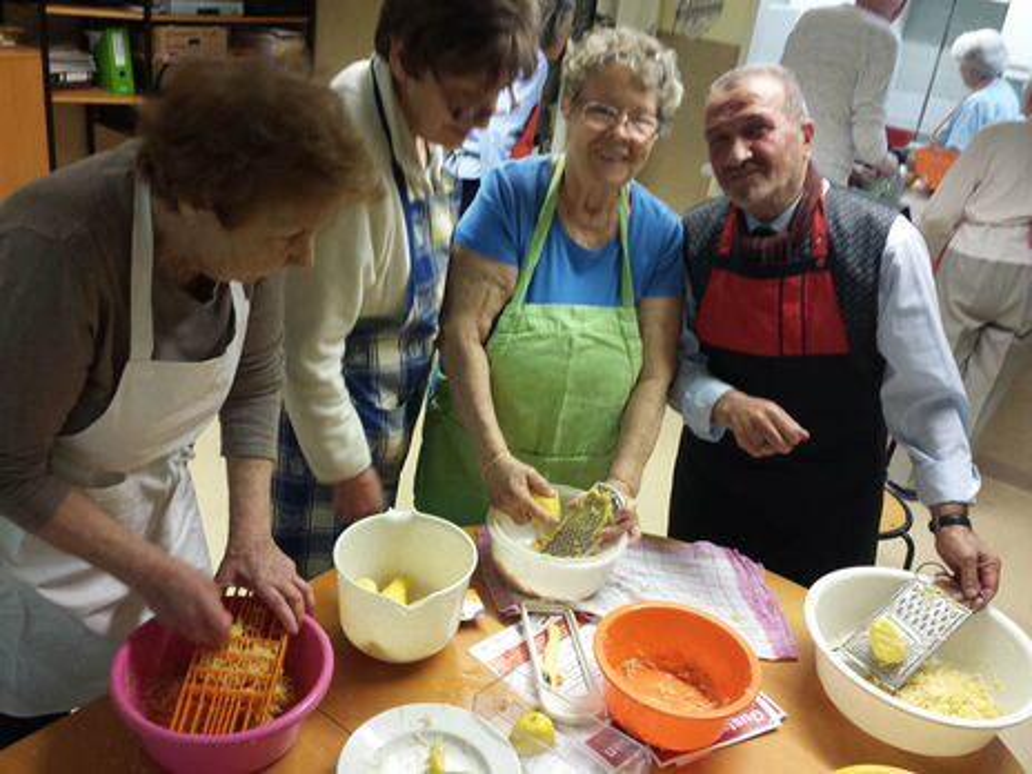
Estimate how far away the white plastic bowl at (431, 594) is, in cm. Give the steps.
Endpoints: (403, 511), (403, 664)
Actual size ≈ 22.4 cm
Size in the image = 664 - 511 = 153 px
Focal length ≈ 840 px
Depth = focal length * actual size / size in the image = 840 * 22.4 / 153 = 123.0 cm
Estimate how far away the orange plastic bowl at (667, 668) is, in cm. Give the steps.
Endpoints: (596, 664), (760, 665)
Actual size ≈ 23.3 cm
Size in the image = sqrt((760 - 596)^2 + (665 - 664)^2) = 164 px
Depth = focal length * actual size / size in the image = 840 * 23.3 / 164 = 119.3 cm
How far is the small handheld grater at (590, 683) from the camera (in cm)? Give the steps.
Endpoints: (564, 609), (587, 724)
Actual size ≈ 15.7 cm
Size in the image = sqrt((587 - 564)^2 + (724 - 609)^2) = 117 px
Depth = focal length * actual size / size in the image = 840 * 15.7 / 117 = 112.7 cm
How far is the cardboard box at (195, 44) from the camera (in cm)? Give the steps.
Endpoints: (152, 42), (228, 42)
Actual size ≈ 37.1 cm
Size in the image = 228 - 152 = 76 px
Depth = focal length * actual size / size in the image = 840 * 37.1 / 76 = 410.1 cm
